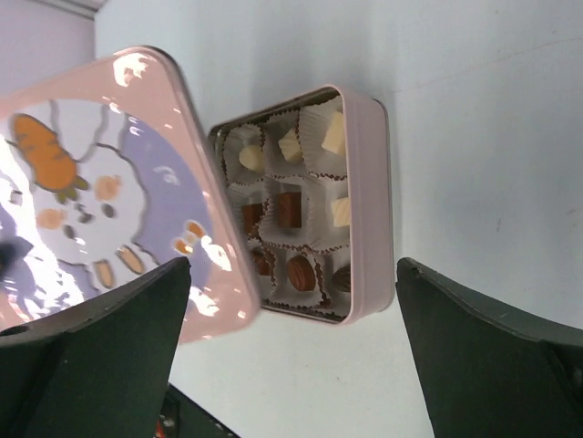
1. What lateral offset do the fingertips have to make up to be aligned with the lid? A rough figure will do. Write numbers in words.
left by eleven centimetres
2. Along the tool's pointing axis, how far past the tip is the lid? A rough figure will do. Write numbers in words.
seven centimetres
